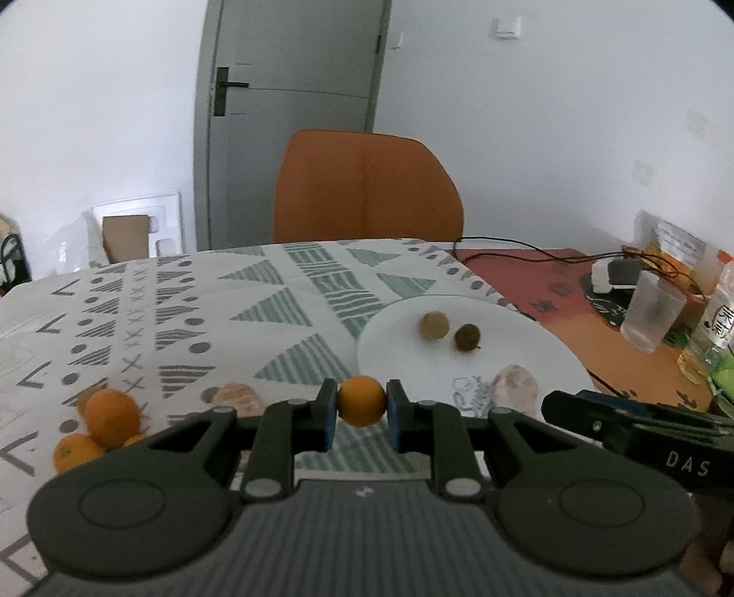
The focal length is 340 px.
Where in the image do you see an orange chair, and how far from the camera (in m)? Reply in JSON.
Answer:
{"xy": [364, 193], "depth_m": 0.768}

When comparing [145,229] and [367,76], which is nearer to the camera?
[145,229]

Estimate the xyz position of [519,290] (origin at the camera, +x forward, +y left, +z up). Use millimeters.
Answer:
(476, -233, 26)

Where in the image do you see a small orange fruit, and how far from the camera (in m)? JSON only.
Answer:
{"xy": [362, 401], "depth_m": 0.130}

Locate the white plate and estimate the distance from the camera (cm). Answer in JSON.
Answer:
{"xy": [413, 362], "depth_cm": 28.2}

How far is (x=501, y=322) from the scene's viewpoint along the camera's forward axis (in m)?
0.319

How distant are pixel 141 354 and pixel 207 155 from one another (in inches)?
55.14

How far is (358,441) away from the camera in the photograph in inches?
8.67

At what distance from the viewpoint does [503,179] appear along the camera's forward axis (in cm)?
95.4

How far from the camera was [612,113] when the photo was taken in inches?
22.37

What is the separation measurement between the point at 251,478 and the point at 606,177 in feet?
3.008

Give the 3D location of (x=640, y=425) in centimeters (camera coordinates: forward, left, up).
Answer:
(10.0, -11.4, -4.9)

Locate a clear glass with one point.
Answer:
(651,316)

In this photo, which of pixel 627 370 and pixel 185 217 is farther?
pixel 185 217

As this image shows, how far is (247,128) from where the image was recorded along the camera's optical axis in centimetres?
133.8

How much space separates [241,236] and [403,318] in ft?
4.874

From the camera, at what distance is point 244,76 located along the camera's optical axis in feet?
3.919

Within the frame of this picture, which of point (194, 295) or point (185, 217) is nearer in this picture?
point (194, 295)

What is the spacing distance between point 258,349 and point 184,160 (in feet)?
4.663

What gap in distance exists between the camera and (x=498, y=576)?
0.117 feet

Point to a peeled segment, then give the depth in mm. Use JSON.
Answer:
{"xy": [236, 397], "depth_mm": 219}

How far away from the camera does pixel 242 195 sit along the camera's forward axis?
4.907ft

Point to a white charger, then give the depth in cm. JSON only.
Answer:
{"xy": [601, 275], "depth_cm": 50.3}
